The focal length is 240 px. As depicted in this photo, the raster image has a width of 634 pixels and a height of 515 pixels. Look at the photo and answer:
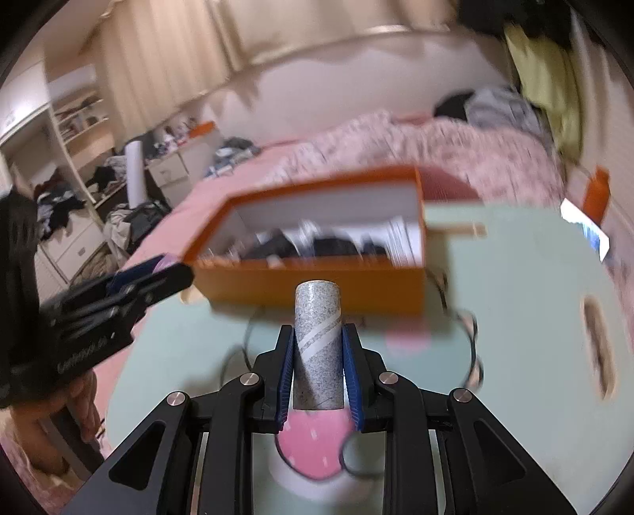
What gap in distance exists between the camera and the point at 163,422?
5.0 centimetres

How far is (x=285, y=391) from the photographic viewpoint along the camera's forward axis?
0.252ft

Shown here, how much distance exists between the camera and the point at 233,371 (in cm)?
19.9

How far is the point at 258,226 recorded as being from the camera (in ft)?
1.091

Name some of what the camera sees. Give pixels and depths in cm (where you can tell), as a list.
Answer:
- grey speckled tube (318, 341): 10.4 cm
- thin black cable (472, 348)

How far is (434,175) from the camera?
0.312m

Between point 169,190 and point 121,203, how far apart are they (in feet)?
1.821

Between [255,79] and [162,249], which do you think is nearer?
[162,249]

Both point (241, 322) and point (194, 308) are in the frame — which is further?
point (194, 308)

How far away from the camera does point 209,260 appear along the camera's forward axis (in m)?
0.279

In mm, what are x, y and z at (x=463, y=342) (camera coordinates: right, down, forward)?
(107, 54, 150)

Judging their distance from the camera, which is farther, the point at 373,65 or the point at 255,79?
the point at 255,79

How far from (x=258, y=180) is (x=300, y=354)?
3.614 ft

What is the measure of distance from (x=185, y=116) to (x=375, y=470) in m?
1.975

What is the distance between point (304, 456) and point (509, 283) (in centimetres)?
21.2

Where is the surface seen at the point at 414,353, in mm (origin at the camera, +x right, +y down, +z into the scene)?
(70, 62, 160)

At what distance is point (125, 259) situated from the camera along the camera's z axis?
4.356 feet

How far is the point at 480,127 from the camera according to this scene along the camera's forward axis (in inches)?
28.26
